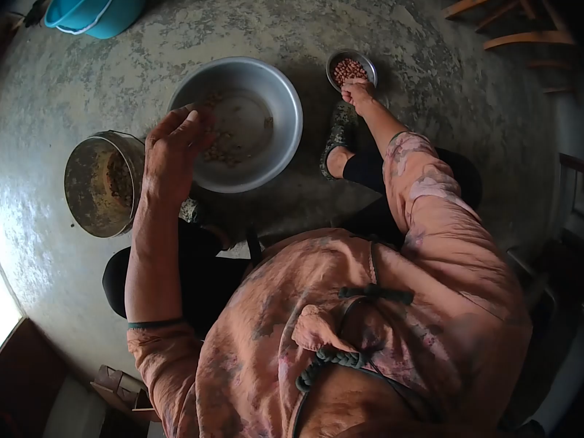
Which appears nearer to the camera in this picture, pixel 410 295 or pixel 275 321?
pixel 410 295

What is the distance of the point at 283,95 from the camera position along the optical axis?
20.83 inches

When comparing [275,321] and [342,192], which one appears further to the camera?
[342,192]

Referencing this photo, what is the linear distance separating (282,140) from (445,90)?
2.544ft

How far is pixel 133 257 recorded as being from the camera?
21.9cm

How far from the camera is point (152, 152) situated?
0.664 ft

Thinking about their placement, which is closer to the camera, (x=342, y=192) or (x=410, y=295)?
(x=410, y=295)

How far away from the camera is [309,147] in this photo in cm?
68.0

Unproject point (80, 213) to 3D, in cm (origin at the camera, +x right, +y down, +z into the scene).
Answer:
(-57.7, -1.4, 40.8)

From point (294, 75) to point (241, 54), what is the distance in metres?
0.18

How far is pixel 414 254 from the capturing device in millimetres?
248

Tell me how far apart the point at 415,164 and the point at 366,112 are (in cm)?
18.7

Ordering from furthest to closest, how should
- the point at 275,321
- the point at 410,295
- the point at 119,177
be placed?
the point at 119,177
the point at 275,321
the point at 410,295

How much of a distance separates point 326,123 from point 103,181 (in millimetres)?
752

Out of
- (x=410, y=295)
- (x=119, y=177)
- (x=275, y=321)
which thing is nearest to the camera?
(x=410, y=295)

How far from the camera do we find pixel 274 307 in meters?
0.23

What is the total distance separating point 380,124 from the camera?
1.238 ft

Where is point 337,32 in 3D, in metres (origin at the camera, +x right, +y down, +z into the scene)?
(0.167, -0.637, 0.557)

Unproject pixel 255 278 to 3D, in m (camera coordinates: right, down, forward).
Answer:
(-0.047, 0.077, 0.283)

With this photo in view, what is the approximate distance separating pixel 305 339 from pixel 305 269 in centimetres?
10.1

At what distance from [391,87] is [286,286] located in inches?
30.29

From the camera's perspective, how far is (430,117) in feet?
2.29

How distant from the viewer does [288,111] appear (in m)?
0.55
